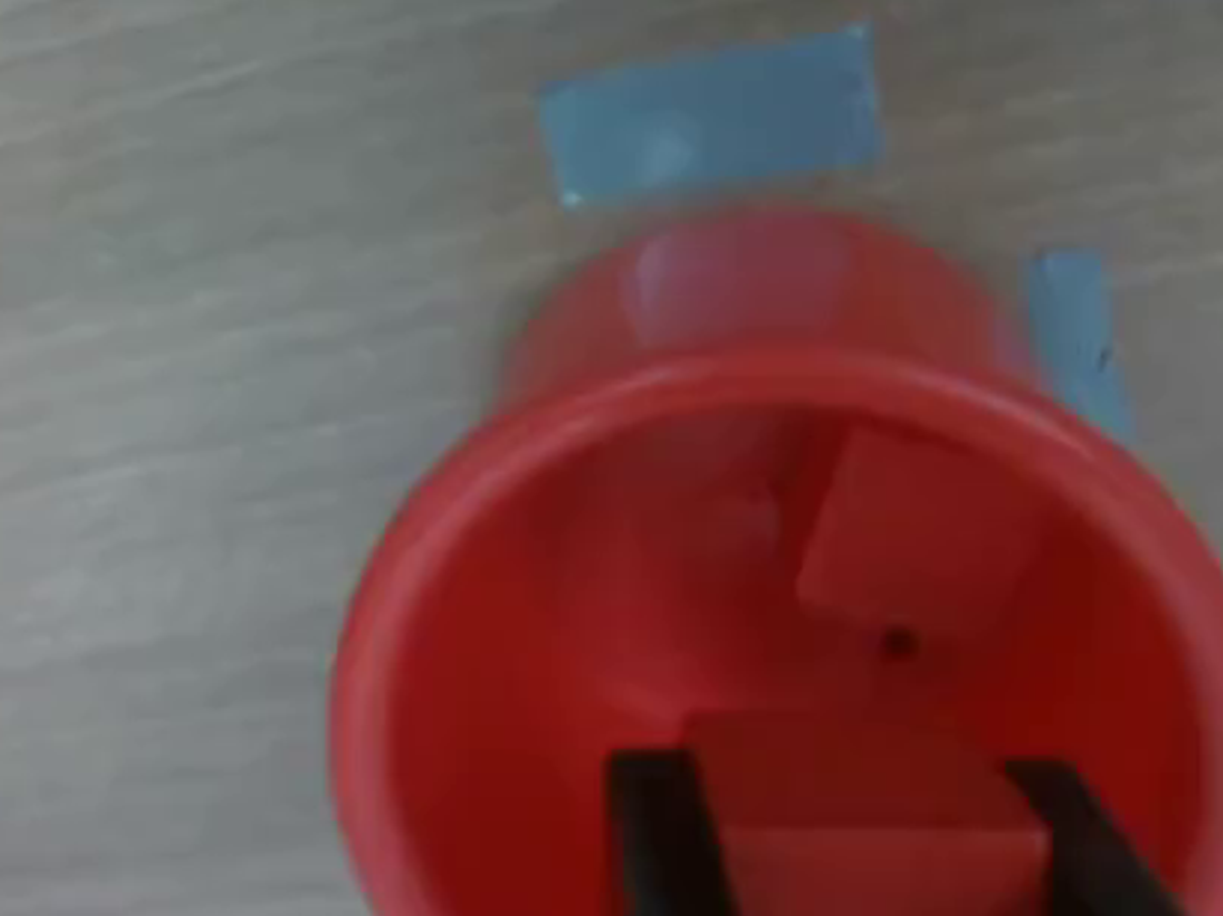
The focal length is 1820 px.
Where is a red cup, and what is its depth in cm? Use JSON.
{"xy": [774, 475], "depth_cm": 25.3}
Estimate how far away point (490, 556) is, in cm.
23.5
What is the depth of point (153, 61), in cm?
25.1
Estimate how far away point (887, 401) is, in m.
0.174
